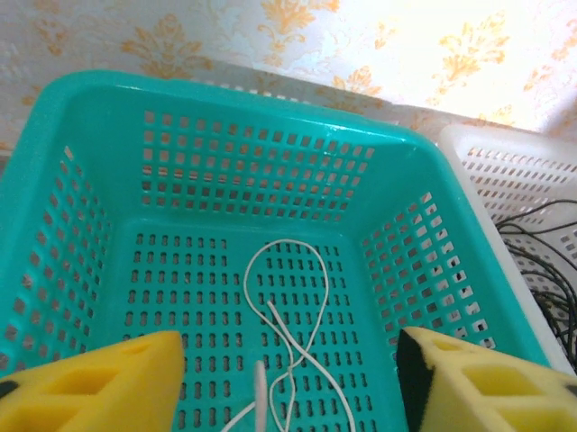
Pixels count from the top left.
Want the white basket at (517, 171) closer to the image centre? Push it from which side, left or right? right
After a pan to centre the teal basket at (145, 186) that stops halfway, on which side of centre does the teal basket at (145, 186) remain, left or right? left
